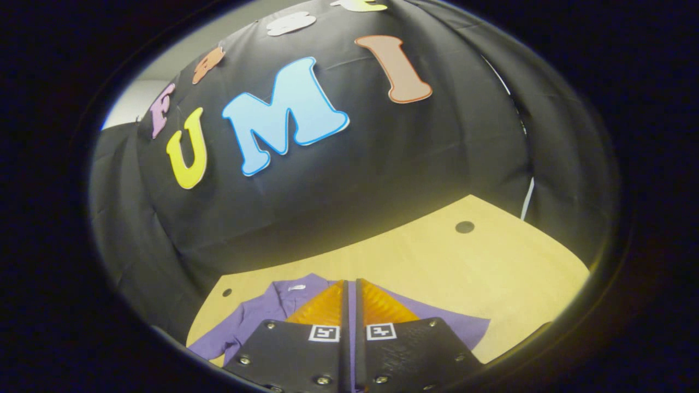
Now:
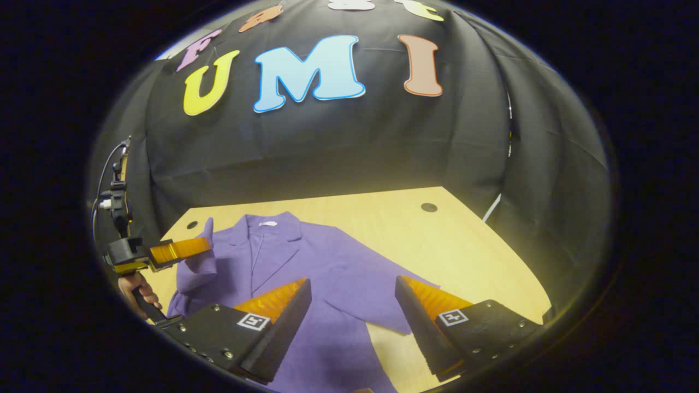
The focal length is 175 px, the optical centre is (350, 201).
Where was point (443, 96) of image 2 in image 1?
[435, 95]
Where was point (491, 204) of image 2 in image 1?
[526, 195]
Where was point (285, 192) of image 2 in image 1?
[309, 248]
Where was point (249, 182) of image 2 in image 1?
[269, 245]
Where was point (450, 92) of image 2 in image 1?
[440, 87]
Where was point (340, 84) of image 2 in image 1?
[319, 119]
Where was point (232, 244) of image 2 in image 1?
[267, 311]
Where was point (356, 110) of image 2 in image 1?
[349, 144]
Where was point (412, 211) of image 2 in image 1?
[448, 237]
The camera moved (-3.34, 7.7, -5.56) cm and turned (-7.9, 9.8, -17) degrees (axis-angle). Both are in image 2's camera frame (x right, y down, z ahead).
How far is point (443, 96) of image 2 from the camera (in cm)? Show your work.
Same point in image 1: (435, 95)
Lens distortion: too large to triangulate
Depth ≈ 43.5 cm
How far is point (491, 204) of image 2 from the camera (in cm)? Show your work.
Same point in image 1: (526, 195)
Lens distortion: too large to triangulate
Depth ≈ 56.4 cm
